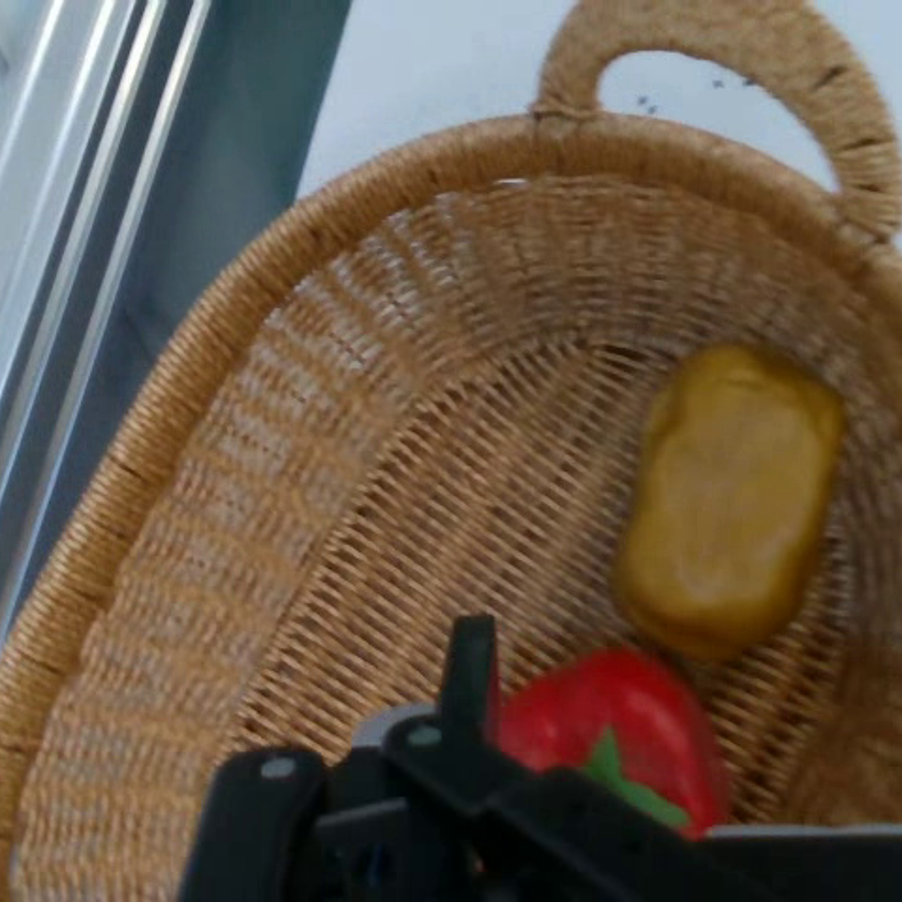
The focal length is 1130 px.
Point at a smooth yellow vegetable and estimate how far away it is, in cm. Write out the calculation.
Position in the image: (743, 436)
Edges: (692, 654), (763, 354)
Span in pixels = √((763 - 692)² + (654 - 354)²) = 308 px
Actual span ≈ 8.5 cm
Distance = focal length × actual span / span in pixels = 1130 × 8.5 / 308 = 31.2 cm
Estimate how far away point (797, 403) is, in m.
0.309
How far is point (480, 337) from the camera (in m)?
0.389
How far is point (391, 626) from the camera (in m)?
0.382
